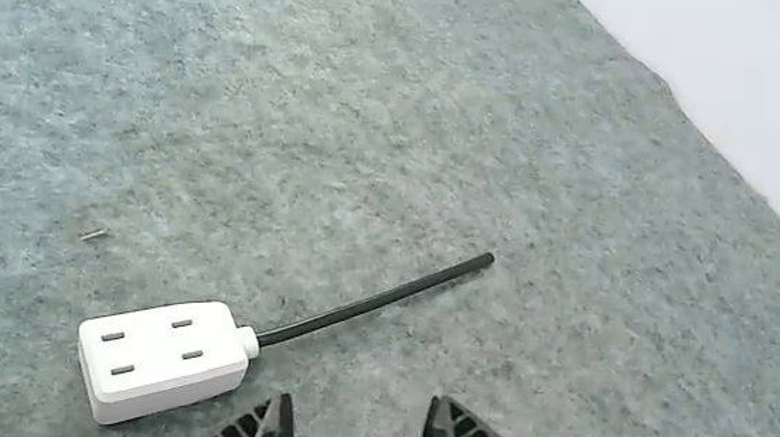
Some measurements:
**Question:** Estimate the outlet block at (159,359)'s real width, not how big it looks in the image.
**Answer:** 33 mm

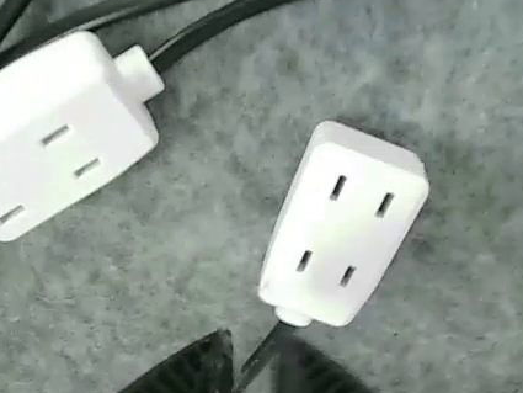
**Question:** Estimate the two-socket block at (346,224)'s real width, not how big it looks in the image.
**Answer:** 31 mm

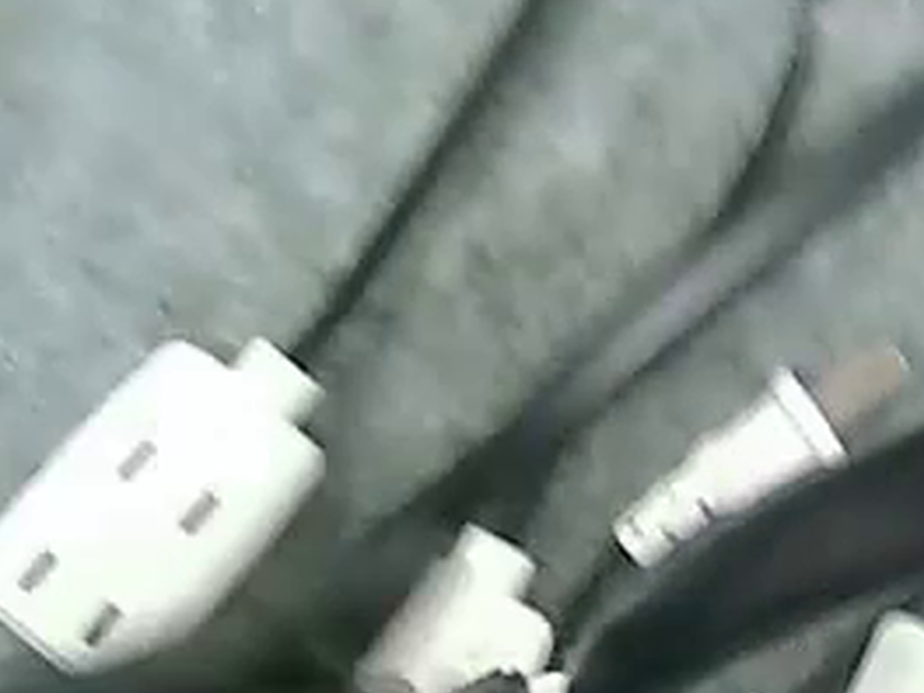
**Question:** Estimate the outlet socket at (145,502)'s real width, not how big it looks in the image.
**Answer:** 33 mm

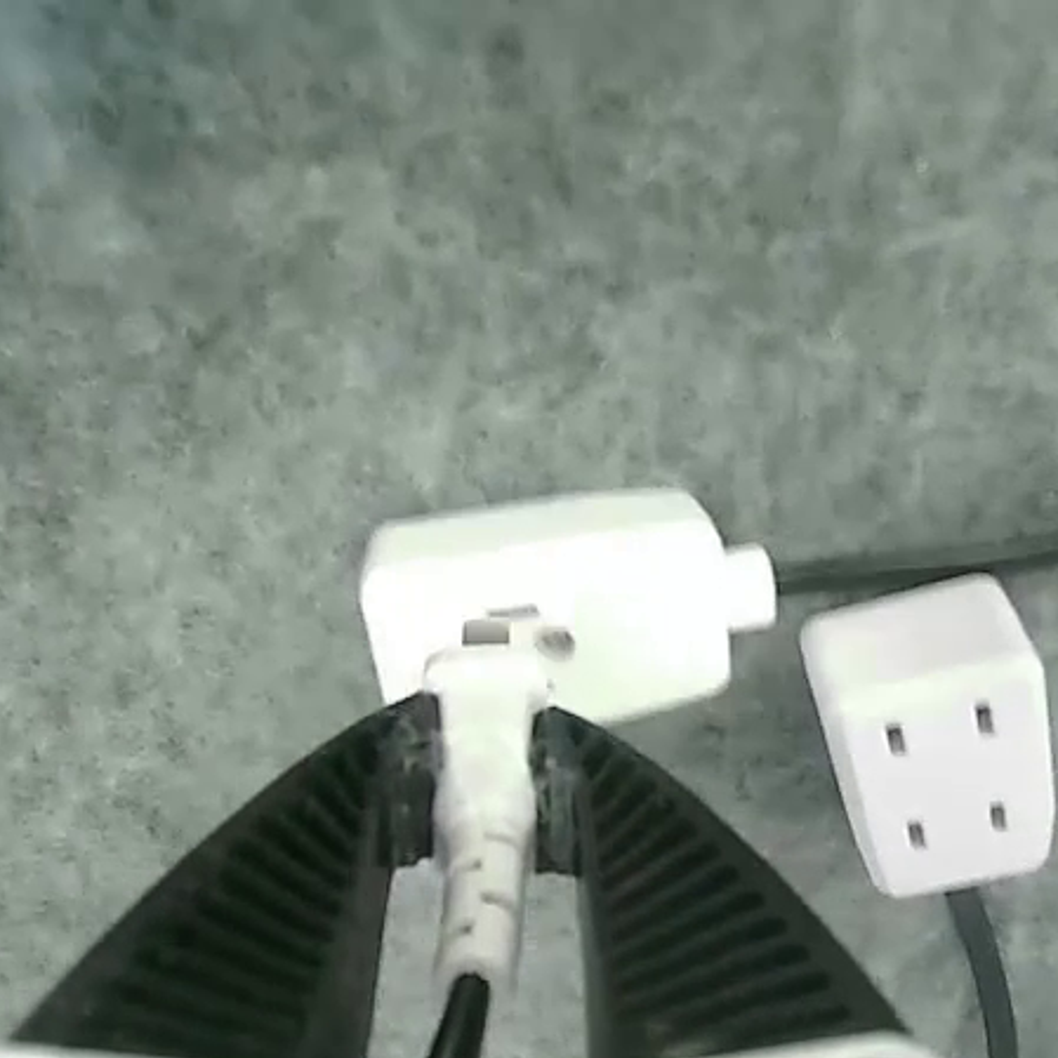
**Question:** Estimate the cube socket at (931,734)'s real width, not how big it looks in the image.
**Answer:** 30 mm

